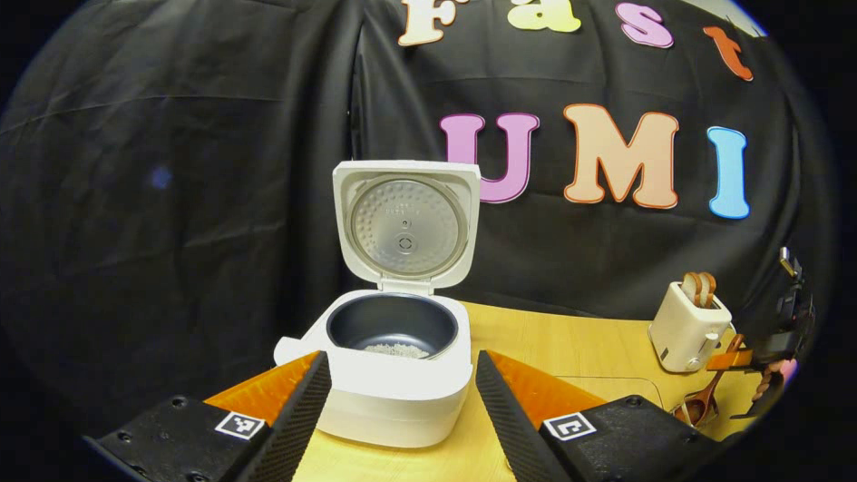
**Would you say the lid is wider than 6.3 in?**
Yep.

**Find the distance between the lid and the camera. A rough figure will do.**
18 in.

